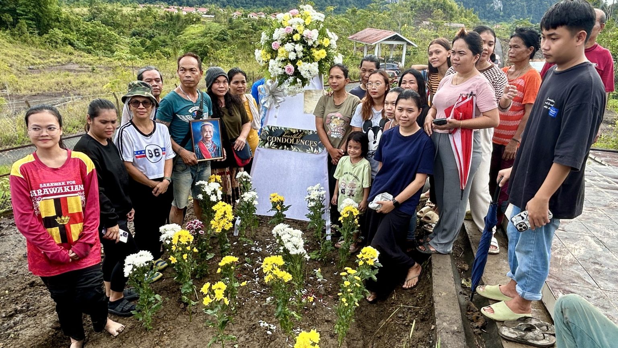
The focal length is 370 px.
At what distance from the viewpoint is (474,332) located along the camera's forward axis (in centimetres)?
278

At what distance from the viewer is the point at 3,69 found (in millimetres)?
19531

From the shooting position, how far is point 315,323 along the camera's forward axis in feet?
10.3

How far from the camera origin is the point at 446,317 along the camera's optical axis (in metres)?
2.80

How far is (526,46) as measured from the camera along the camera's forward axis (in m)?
3.49

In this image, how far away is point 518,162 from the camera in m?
2.53

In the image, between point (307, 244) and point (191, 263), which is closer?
point (191, 263)

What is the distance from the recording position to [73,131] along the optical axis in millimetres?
10984

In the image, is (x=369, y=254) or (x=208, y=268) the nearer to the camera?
(x=369, y=254)

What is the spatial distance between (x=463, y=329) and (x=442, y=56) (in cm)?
275

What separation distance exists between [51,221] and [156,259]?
143 cm

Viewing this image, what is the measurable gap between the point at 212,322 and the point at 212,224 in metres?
0.99

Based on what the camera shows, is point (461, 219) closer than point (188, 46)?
Yes

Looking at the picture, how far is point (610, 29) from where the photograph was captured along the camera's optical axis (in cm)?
2053

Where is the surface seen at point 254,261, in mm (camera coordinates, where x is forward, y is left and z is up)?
(3973, 588, -934)

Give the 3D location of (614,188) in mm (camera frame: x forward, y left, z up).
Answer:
(5504, -4531, -209)

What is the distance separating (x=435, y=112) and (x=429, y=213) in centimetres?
147

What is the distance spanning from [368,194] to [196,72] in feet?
7.24

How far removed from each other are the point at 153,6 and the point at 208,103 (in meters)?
58.5

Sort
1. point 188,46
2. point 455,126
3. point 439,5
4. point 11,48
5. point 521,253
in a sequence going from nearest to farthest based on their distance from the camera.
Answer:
point 521,253 → point 455,126 → point 11,48 → point 188,46 → point 439,5

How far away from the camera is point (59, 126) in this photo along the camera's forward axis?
8.57ft

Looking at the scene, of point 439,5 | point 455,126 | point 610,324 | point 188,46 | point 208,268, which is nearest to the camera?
point 610,324

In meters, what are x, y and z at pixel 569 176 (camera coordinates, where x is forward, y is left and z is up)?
(2.21, -1.55, -0.01)
